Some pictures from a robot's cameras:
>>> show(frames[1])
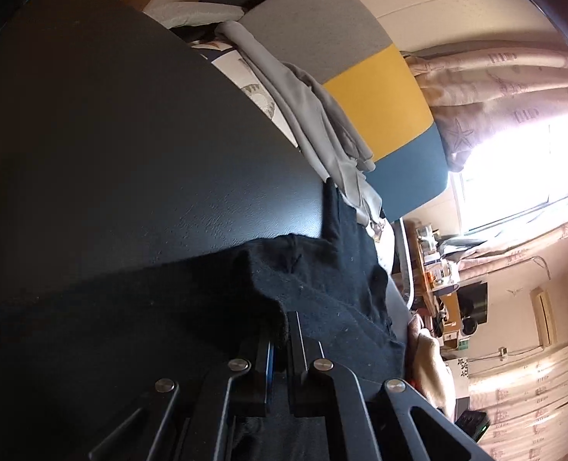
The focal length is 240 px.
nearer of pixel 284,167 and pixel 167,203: Pixel 167,203.
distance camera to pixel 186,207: 160 mm.
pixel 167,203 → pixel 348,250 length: 262 mm.
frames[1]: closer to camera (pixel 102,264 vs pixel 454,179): Pixel 102,264.
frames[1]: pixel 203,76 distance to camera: 228 mm.
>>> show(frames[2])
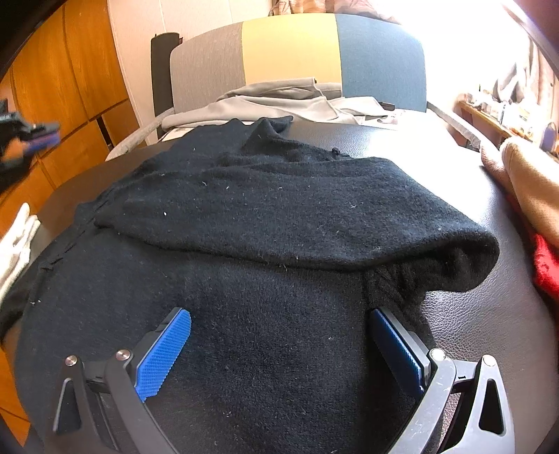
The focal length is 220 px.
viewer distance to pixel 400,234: 116 mm.
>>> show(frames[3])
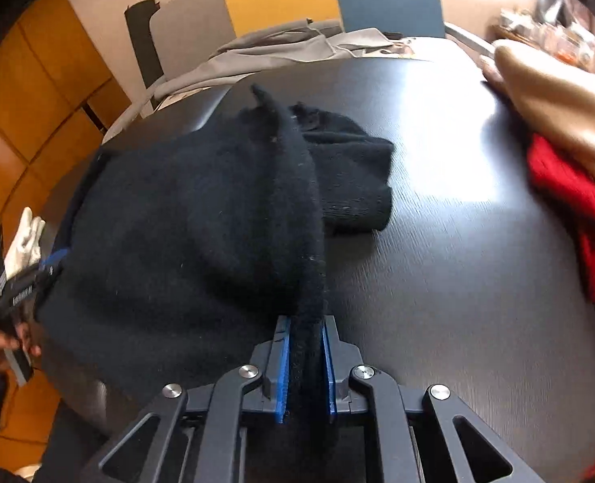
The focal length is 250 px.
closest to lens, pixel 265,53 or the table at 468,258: The table at 468,258.
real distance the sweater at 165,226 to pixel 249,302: 97 mm.
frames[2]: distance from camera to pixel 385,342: 85 mm.
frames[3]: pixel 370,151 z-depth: 172 mm.
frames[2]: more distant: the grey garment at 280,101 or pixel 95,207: The grey garment at 280,101.
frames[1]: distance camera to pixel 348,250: 337 mm.
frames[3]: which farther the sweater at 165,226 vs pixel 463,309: The sweater at 165,226.
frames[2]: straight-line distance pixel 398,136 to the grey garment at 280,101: 483 mm.
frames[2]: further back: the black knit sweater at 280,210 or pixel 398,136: Pixel 398,136.
